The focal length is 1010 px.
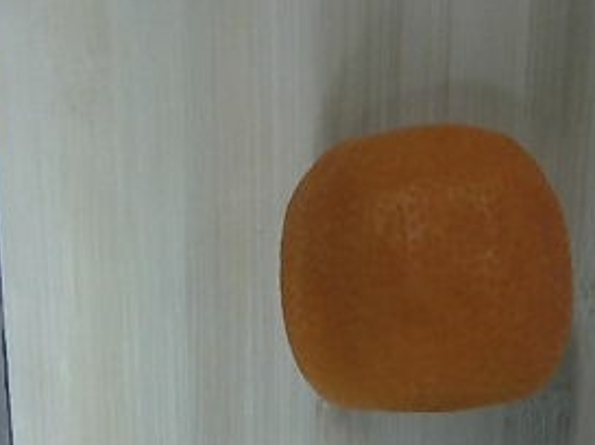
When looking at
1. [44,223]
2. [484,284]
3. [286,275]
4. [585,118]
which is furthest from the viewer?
[44,223]

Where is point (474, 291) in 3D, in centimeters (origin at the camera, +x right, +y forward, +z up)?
(3.8, 21.7, -1.5)

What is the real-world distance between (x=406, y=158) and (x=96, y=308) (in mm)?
115

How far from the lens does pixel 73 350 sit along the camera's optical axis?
11.93 inches

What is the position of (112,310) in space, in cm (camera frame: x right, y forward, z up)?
(-5.3, 29.9, -2.6)

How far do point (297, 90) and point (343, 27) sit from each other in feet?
0.070

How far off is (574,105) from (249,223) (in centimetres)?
9.7

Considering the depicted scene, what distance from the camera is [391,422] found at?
0.985 feet

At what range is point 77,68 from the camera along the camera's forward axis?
11.17 inches

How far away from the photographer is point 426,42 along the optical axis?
27.3 cm

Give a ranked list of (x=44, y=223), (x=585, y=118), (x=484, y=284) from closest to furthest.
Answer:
(x=484, y=284) < (x=585, y=118) < (x=44, y=223)

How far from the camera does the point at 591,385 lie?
0.960ft

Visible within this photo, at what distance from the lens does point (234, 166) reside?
0.937 ft

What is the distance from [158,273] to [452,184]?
106 mm

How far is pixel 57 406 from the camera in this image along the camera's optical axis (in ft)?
1.009

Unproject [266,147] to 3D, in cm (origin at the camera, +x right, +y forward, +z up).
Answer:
(-0.8, 28.4, 2.1)

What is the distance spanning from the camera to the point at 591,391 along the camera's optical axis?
0.293 meters

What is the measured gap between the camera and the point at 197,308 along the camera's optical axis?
296 millimetres

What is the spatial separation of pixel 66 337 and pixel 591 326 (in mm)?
153

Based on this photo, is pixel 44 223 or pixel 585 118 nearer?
pixel 585 118

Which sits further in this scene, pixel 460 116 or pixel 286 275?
pixel 460 116

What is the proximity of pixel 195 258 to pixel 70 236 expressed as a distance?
0.035m

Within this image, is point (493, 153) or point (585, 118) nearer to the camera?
point (493, 153)
